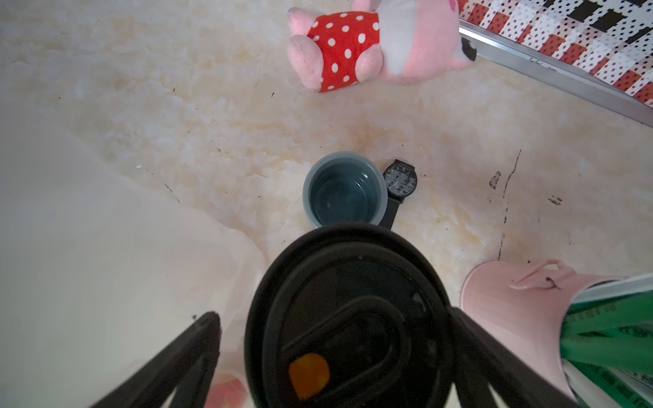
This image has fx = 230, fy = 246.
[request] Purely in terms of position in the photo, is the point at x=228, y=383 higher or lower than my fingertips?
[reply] The point at x=228, y=383 is lower in the photo.
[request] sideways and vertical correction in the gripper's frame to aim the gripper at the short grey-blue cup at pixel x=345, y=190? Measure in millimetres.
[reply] The gripper should go 18 millimetres right and 21 millimetres down.
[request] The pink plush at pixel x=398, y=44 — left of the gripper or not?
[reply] nope
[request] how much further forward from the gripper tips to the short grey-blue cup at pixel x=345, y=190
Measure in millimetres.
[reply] Looks like 179 millimetres.
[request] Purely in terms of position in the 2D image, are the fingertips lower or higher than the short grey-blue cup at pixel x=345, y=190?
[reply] In the 2D image, the fingertips appear lower than the short grey-blue cup at pixel x=345, y=190.
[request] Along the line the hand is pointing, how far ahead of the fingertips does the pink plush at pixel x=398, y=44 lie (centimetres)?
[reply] 20.8 centimetres more.
